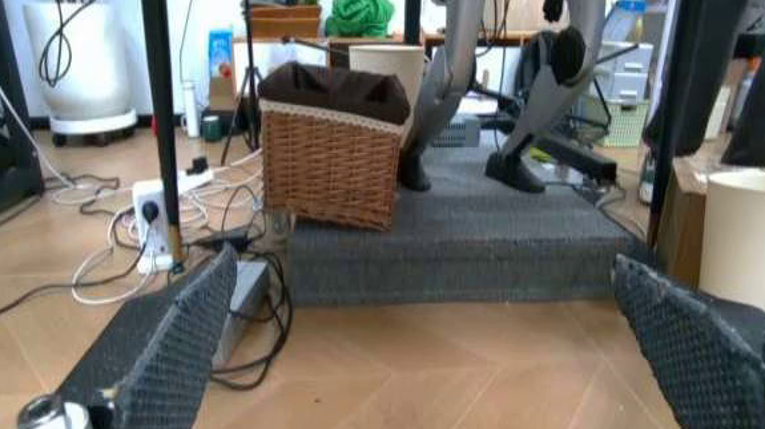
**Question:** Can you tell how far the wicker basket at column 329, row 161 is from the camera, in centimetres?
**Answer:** 91.4

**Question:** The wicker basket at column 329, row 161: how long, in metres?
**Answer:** 0.284

